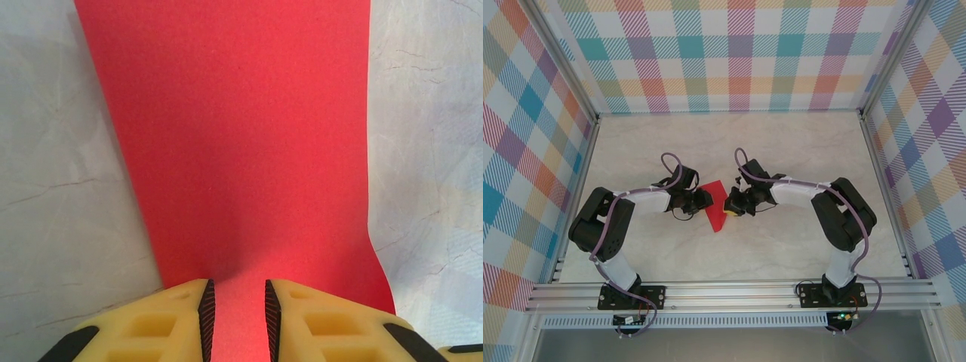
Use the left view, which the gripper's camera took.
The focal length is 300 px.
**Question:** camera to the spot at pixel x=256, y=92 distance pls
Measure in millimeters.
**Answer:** 89 millimeters

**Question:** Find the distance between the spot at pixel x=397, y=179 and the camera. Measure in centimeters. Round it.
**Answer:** 15 centimeters

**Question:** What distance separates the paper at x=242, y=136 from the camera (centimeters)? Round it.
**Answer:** 9 centimeters

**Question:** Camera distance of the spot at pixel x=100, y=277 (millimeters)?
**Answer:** 76 millimeters

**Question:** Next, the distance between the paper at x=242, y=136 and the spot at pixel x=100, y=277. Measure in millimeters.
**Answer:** 55 millimeters

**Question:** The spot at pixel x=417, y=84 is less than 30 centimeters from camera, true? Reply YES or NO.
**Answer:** YES

